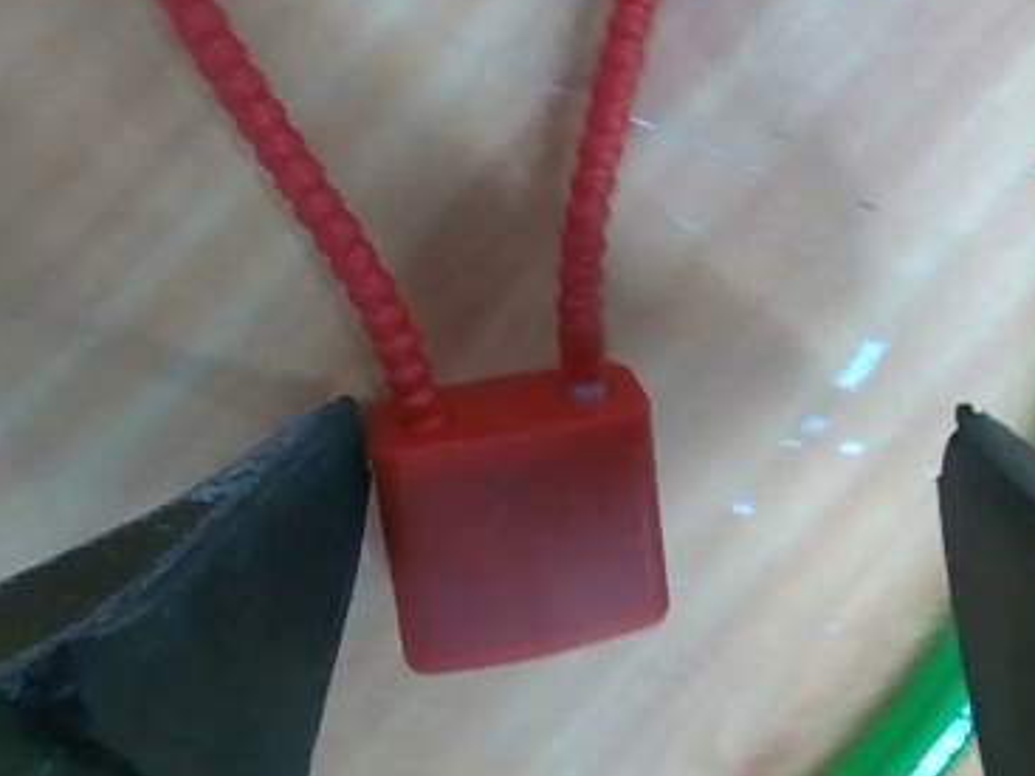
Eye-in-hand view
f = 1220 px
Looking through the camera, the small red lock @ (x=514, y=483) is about 5.7in away.
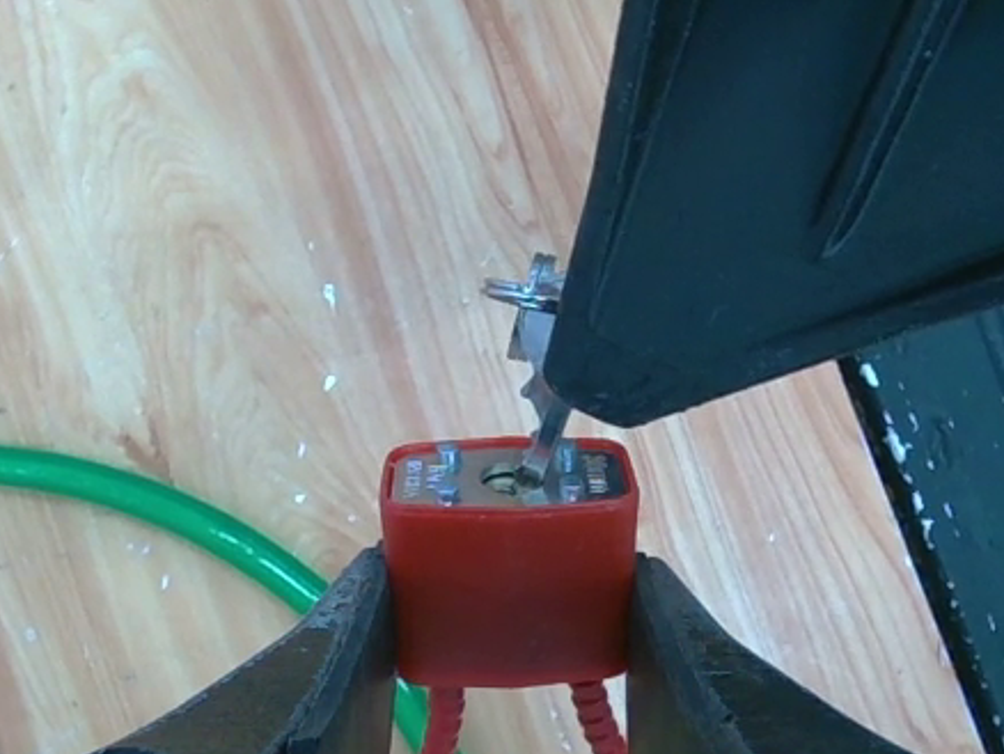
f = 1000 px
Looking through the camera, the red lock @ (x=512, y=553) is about 4.9in away.
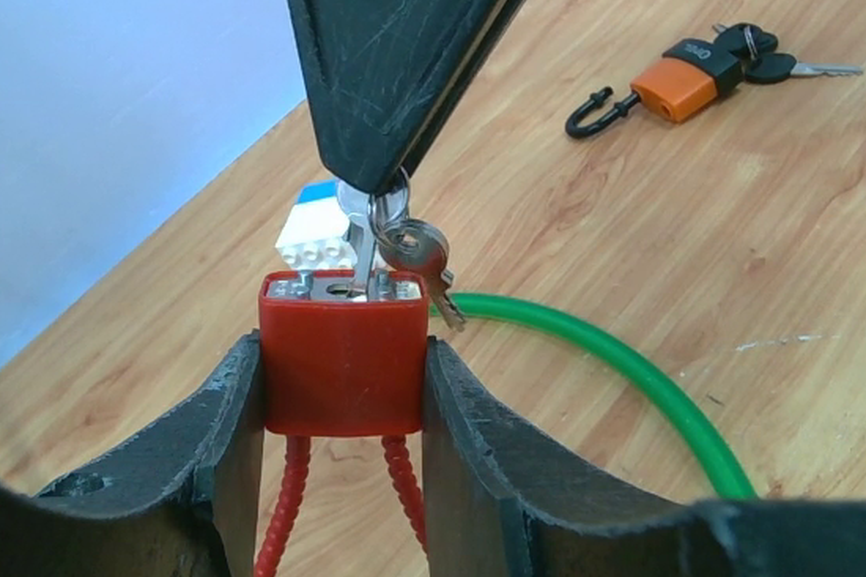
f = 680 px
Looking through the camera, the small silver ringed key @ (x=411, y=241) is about 5.3in away.
